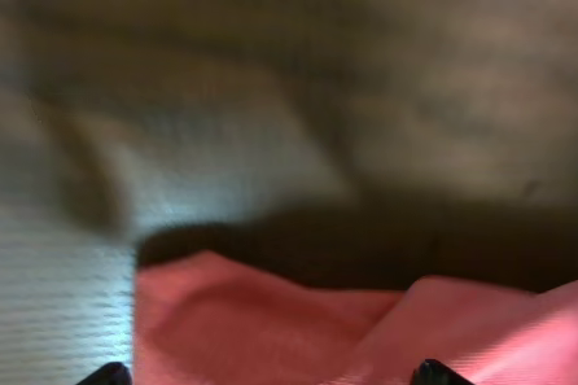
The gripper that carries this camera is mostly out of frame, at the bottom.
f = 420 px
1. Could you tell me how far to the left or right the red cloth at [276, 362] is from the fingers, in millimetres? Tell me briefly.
2 mm to the right or so.
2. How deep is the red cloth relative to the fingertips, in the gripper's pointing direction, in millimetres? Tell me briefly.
19 mm in the pointing direction.
